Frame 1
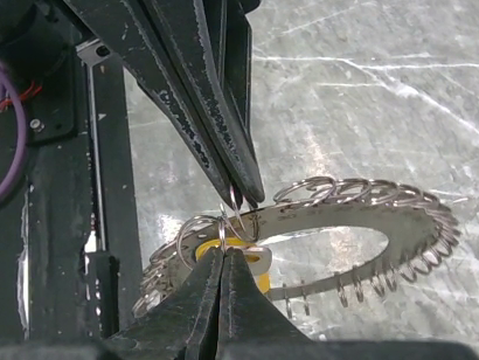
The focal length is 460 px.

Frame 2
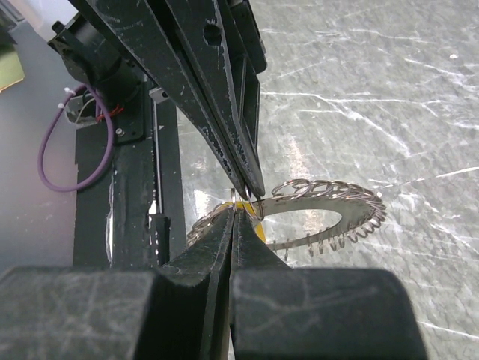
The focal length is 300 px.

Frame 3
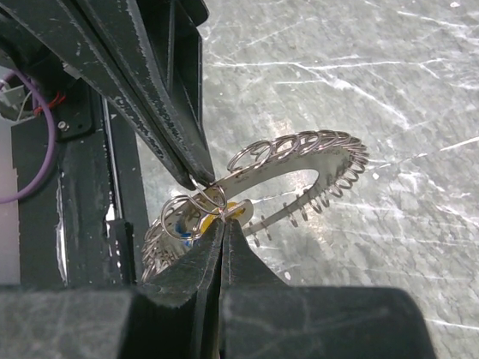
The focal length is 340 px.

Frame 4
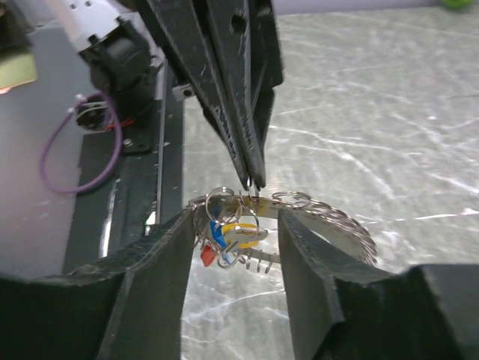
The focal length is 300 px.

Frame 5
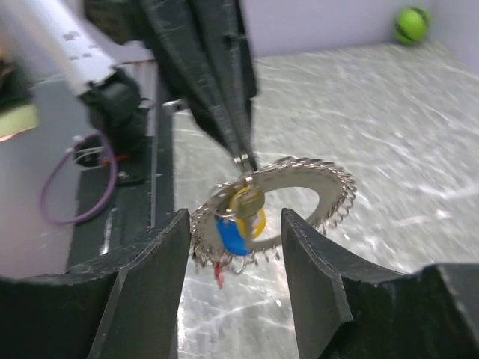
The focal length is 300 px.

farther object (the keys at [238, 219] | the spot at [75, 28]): the spot at [75, 28]
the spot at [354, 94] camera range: 647 mm
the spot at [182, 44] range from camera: 178 mm
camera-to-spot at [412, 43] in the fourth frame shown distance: 613 mm
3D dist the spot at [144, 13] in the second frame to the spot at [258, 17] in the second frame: 470 mm
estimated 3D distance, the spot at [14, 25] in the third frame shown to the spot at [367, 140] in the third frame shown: 391 mm
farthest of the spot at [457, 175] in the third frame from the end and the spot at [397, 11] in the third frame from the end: the spot at [397, 11] in the third frame from the end
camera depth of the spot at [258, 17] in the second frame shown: 527 mm
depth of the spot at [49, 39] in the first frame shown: 458 mm
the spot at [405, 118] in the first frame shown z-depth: 410 mm
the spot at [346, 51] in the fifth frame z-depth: 759 mm
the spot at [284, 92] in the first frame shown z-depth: 440 mm
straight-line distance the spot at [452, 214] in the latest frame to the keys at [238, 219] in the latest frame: 420 mm
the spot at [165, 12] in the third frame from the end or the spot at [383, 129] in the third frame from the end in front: the spot at [165, 12] in the third frame from the end
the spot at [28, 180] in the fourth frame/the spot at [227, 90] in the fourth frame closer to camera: the spot at [227, 90] in the fourth frame
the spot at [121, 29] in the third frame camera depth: 112 mm
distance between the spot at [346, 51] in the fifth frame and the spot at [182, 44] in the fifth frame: 700 mm
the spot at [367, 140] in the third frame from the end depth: 379 mm
